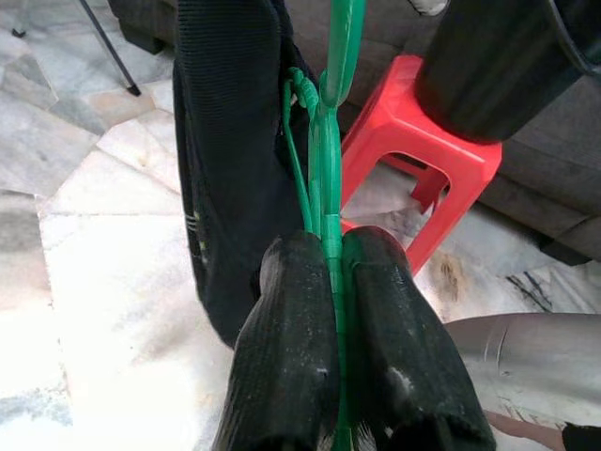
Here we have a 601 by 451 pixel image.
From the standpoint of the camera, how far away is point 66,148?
1003 mm

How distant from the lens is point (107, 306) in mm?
818

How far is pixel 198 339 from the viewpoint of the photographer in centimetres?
83.7

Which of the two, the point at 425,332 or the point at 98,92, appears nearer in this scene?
the point at 425,332

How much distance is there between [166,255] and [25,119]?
560 mm

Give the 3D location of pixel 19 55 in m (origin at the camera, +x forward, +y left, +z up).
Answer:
(1.140, 0.852, 0.510)

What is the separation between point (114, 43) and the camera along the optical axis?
1.274m

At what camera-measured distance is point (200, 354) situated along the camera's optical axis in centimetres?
82.2

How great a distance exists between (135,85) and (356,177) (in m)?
0.778

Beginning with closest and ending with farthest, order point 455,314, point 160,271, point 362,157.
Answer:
point 362,157 → point 160,271 → point 455,314

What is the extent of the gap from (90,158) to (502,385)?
1.057 metres

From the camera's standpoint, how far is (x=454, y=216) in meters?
0.787

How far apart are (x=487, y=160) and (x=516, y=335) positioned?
477 mm

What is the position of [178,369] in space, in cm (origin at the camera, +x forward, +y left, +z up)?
(79.2, 25.9, -29.9)

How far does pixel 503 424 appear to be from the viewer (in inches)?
11.62

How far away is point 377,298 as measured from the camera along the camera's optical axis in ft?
0.217

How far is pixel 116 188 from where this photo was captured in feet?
3.205

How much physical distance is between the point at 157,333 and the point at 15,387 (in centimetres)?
25.5

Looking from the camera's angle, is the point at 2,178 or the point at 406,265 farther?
the point at 2,178

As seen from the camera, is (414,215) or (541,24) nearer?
(541,24)

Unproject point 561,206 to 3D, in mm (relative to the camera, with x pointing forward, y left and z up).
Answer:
(1053, -715, 55)

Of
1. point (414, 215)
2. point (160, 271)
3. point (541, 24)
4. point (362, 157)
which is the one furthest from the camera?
point (414, 215)

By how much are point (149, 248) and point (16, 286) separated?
0.890 feet
